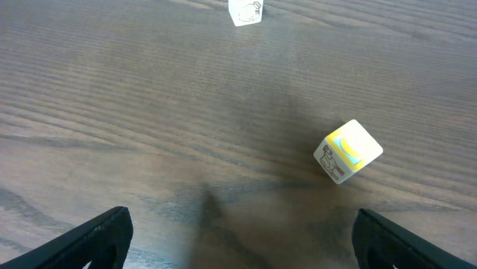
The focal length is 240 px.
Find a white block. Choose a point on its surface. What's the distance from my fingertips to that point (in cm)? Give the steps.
Where the fingertips would meet: at (237, 220), depth ≈ 9.5 cm
White block: at (348, 149), depth ≈ 16.2 cm
Forward = object depth − fingertip depth = 16.2 − 9.5 = 6.7 cm
Right of the fingertips ≈ 7.4 cm
Down from the fingertips ≈ -2.4 cm
Total distance = √(forward² + right² + down²) = √(6.7² + 7.4² + (-2.4)²) = 10.3 cm
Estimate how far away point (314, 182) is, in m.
0.185
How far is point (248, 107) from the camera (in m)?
0.215
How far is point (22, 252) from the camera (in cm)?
16.1
